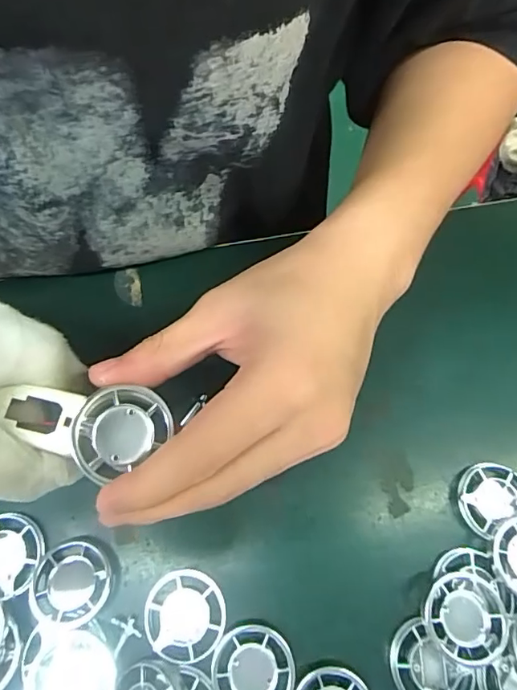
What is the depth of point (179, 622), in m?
0.242
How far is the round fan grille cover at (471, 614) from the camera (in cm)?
24.4
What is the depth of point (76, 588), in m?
0.244
